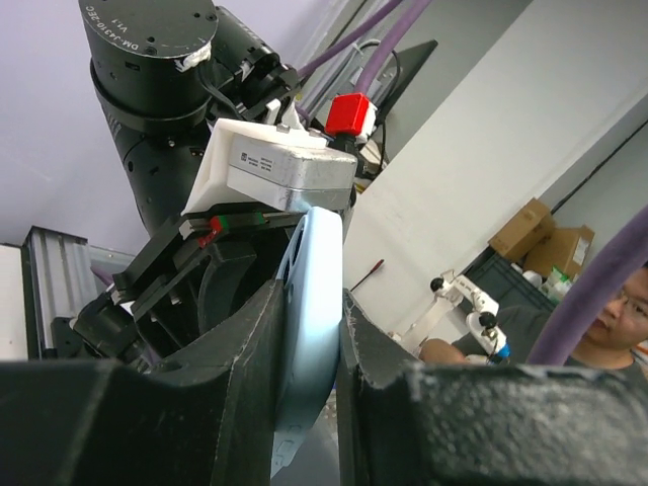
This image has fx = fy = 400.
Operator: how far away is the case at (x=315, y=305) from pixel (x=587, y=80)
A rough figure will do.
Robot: 2.5 m
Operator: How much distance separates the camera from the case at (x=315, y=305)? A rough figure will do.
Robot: 0.1 m
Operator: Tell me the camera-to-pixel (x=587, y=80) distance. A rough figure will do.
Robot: 2.0 m
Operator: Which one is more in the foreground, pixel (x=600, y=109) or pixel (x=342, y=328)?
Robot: pixel (x=342, y=328)
